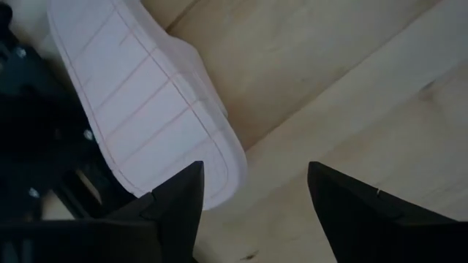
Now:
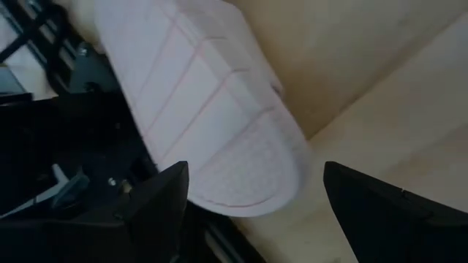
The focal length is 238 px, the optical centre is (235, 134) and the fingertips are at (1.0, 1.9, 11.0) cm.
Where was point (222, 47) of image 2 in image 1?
[191, 80]
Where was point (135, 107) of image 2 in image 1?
[94, 115]
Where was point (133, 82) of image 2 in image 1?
[94, 93]
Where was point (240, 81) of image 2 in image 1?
[203, 106]
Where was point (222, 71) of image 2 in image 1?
[190, 98]
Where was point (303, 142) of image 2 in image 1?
[244, 153]
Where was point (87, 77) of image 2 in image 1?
[23, 79]
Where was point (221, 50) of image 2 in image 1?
[189, 83]
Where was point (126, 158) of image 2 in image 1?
[59, 167]
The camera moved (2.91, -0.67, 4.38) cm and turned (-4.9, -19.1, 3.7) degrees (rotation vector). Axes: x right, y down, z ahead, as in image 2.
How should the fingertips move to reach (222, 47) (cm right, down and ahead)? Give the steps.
Match in image 1: (191, 80)
Lens distortion: small
Without the rotation = (191, 80) rotated by (4.9, 19.1, -3.7) degrees = (267, 59)
Disparity in x = 267 - 222 = 45 px
Pixels from centre = 267 - 235 = 32 px
Depth = (focal length * move right - pixels from centre * move ahead) / disparity = (238 * 2.91 - 32 * 4.38) / 45 = (692.58 - 140.16) / 45 = 552.42 / 45 = 12.3 cm
Right of the camera = (x - centre x) * depth / focal length = (222 - 235) * 12.3 / 238 = -0.7 cm
Down from the camera = (y - centre y) * depth / focal length = (47 - 134) * 12.3 / 238 = -4.5 cm
From the fingertips = (right, down, depth) - fingertips = (-0.7, -4.5, 12.3) - (1.0, 1.9, 11.0) = (-1.7, -6.4, 1.3) cm
Between the fingers? no
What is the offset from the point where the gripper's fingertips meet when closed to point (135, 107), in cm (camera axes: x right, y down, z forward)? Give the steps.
Match in image 1: (94, 115)
Lens distortion: small
Without the rotation = (94, 115) rotated by (4.9, 19.1, -3.7) degrees = (184, 104)
Disparity in x = 184 - 135 = 49 px
Pixels from centre = 184 - 235 = -51 px
Depth = (focal length * move right - pixels from centre * move ahead) / disparity = (238 * 2.91 - (-51) * 4.38) / 49 = (692.58 - (-223.38)) / 49 = 915.96 / 49 = 18.7 cm
Right of the camera = (x - centre x) * depth / focal length = (135 - 235) * 18.7 / 238 = -7.9 cm
Down from the camera = (y - centre y) * depth / focal length = (107 - 134) * 18.7 / 238 = -2.1 cm
From the fingertips = (right, down, depth) - fingertips = (-7.9, -2.1, 18.7) - (1.0, 1.9, 11.0) = (-8.9, -4.0, 7.7) cm
Between the fingers? no
